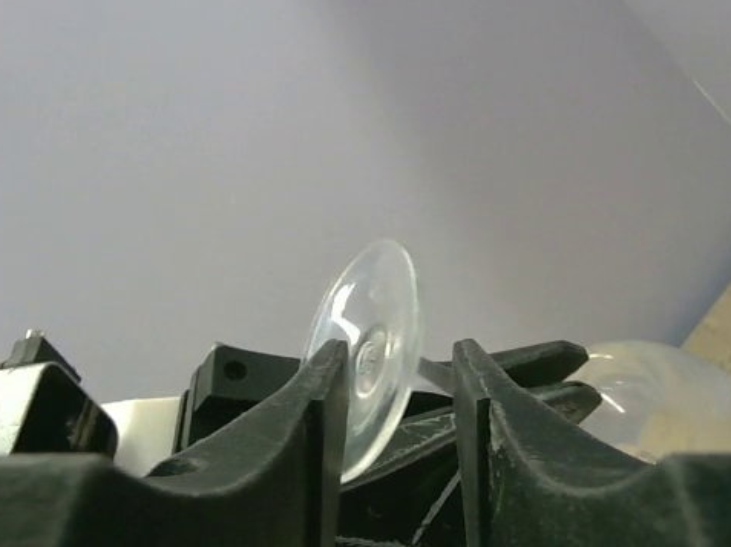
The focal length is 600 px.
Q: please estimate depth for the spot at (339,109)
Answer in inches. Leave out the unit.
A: 27.3
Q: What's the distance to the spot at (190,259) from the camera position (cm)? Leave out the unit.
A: 71.2
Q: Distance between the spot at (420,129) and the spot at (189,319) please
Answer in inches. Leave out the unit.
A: 13.9
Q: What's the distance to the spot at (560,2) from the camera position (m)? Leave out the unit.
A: 0.695
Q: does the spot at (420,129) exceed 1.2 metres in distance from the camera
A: No.
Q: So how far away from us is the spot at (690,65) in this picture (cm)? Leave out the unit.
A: 72.2
